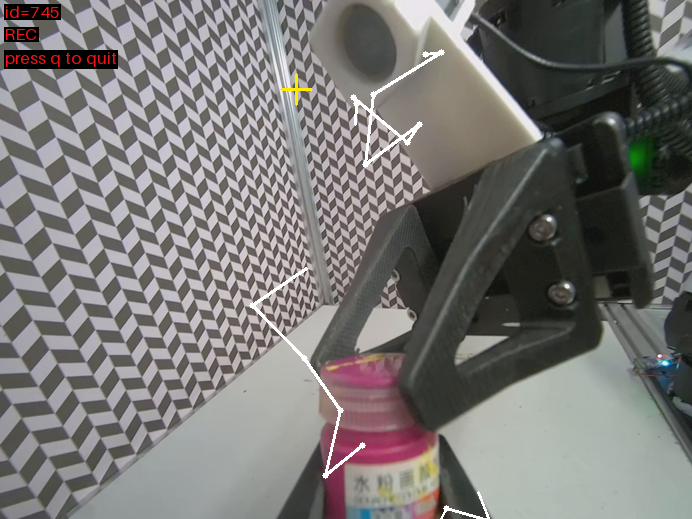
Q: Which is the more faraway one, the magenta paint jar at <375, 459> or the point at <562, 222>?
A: The point at <562, 222>.
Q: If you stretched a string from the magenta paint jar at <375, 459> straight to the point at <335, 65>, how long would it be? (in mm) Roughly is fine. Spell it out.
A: One hundred twenty millimetres.
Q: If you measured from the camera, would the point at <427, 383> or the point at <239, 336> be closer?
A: The point at <427, 383>.
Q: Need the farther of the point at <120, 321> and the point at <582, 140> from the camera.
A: The point at <120, 321>.
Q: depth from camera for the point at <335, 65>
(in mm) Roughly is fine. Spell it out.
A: One hundred eleven millimetres.
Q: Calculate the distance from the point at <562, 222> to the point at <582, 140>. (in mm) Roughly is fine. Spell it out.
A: Thirty millimetres.
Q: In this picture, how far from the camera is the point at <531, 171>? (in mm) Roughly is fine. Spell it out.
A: Eighty-four millimetres.
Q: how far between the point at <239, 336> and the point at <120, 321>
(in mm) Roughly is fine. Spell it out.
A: Two hundred twenty-two millimetres.
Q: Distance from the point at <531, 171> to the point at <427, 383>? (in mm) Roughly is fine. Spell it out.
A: Sixty-five millimetres.
